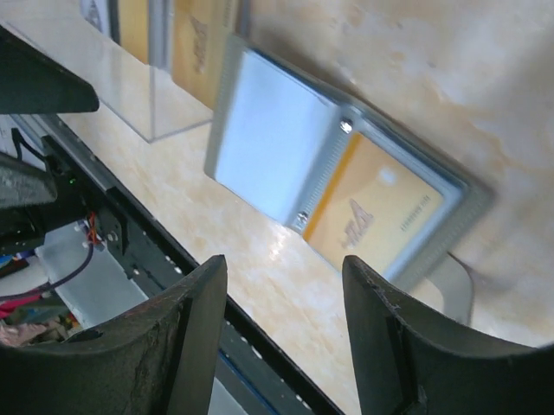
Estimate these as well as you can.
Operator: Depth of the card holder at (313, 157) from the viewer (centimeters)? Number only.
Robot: 21
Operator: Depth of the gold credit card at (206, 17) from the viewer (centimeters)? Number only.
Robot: 23
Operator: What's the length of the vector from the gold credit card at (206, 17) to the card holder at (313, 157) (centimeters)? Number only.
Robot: 11
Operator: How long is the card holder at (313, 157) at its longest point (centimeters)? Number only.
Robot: 16
